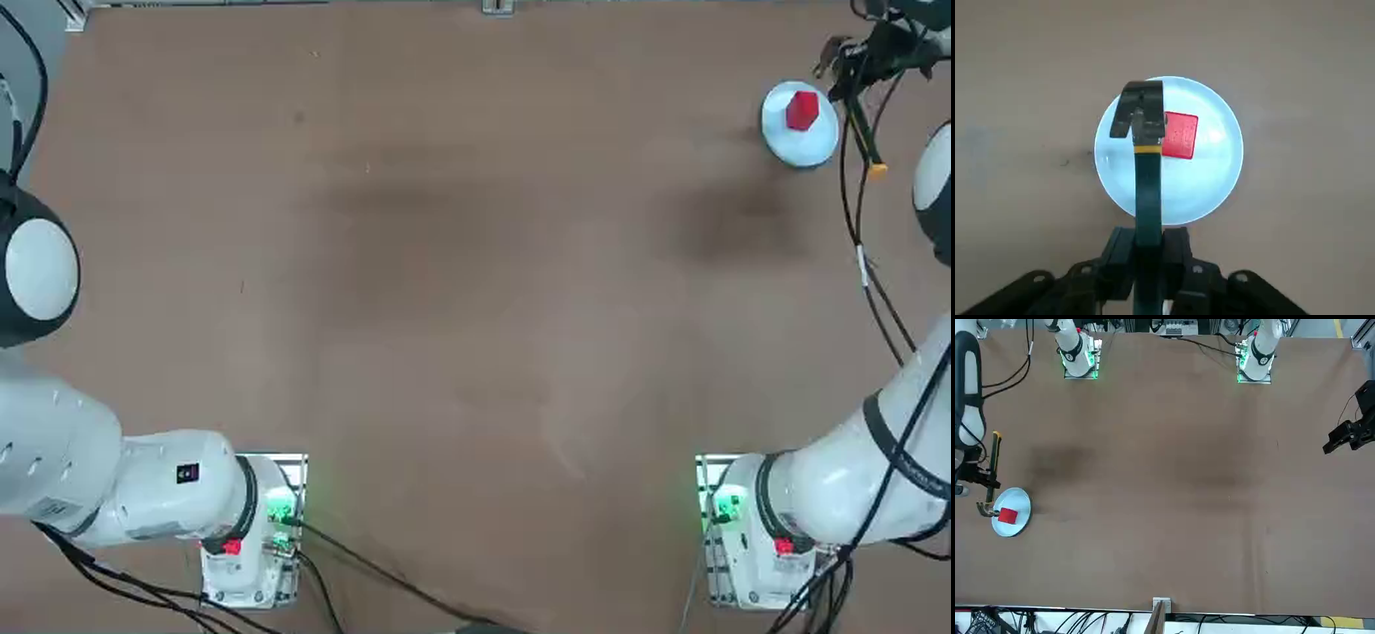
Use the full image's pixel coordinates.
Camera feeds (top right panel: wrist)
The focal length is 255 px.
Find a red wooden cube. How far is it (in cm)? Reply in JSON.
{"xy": [1180, 135], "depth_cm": 28.4}
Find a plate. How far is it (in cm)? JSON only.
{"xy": [1211, 176], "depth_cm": 32.9}
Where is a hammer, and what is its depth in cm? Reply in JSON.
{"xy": [1147, 176], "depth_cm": 12.2}
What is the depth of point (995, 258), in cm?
33.7
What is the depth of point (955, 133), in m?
0.327
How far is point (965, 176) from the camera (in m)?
0.331
